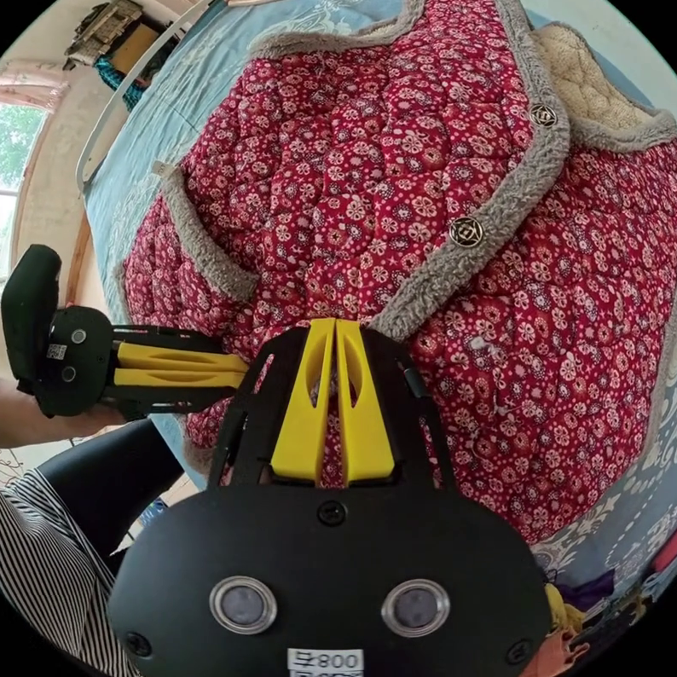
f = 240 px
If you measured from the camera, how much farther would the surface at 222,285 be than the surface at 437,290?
1.7 inches behind.
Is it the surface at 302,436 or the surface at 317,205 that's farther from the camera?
The more distant is the surface at 317,205.
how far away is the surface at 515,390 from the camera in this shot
Around 6.4 inches.
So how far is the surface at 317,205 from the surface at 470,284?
That's roughly 5.8 inches.
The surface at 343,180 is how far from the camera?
About 7.2 inches from the camera.
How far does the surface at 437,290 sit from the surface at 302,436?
Close to 5.8 inches.
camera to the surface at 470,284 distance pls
The camera is 6.7 inches from the surface at 470,284.
